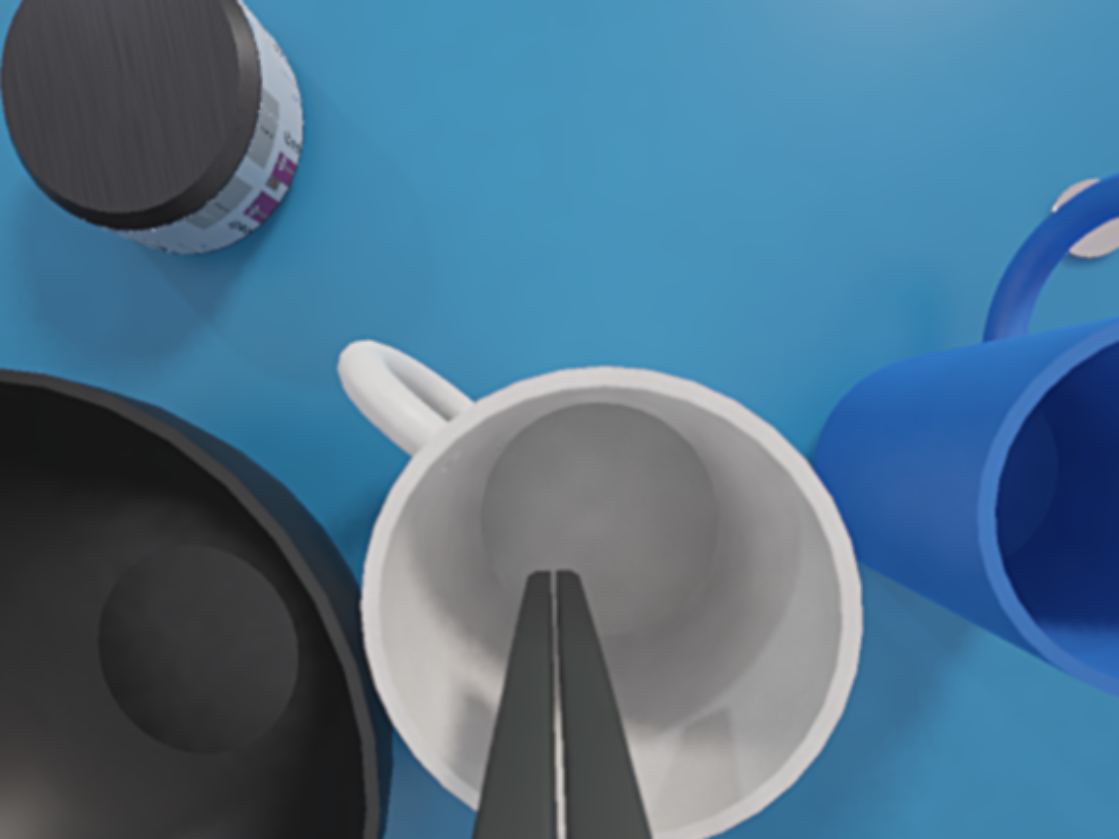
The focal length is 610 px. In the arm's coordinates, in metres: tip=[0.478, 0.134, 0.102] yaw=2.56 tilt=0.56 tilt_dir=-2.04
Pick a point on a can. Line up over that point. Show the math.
Can: pixel (152, 111)
Going straight down, the gripper lands at: (570, 510)
Offset right in the picture: about -0.118 m
Offset up in the picture: about 0.126 m
Picture right, in the arm's axes = (cos(yaw), sin(yaw)) = (cos(2.56), sin(2.56)) = (-0.836, 0.549)
Picture up, in the arm's axes = (-sin(yaw), cos(yaw)) = (-0.549, -0.836)
Move = offset right * picture right + offset up * picture up = -0.118 * (-0.836, 0.549) + 0.126 * (-0.549, -0.836) = (0.029, -0.170) m
Target = tip + move = (0.478, 0.134) + (0.029, -0.170) = (0.507, -0.036) m
Distance to move = sqrt(0.029^2 + (-0.170)^2) = 0.172 m
Lined up to begin with (within 0.02 m)? 0.172 >= 0.02, so no
